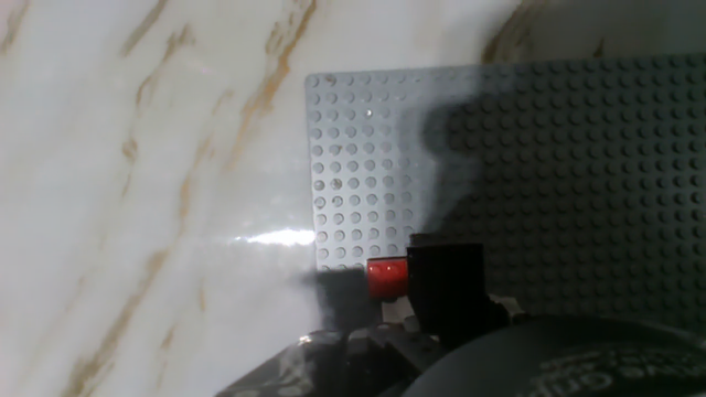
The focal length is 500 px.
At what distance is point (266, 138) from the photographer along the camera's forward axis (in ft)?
0.735

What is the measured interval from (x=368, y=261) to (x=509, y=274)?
6.6cm

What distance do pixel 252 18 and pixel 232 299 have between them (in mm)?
126

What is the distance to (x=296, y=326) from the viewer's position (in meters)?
0.232

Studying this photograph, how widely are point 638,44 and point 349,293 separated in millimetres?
174

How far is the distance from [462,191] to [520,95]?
0.165ft

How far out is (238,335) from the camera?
0.759 feet

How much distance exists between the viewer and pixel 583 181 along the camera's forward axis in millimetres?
231

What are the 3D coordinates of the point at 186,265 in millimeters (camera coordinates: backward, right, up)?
(-227, -79, -29)

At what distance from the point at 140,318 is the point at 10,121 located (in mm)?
103

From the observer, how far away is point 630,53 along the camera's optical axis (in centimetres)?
22.7

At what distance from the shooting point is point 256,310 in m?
0.231

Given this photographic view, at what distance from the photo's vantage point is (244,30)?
8.63 inches

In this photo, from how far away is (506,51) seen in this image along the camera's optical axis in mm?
225

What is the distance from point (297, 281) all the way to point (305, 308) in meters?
0.013

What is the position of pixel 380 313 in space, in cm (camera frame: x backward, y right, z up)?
(-23.2, 0.9, -5.2)

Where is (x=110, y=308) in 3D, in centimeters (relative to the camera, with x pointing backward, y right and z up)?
(-22.7, -11.3, -4.8)

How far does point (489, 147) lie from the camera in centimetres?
22.8
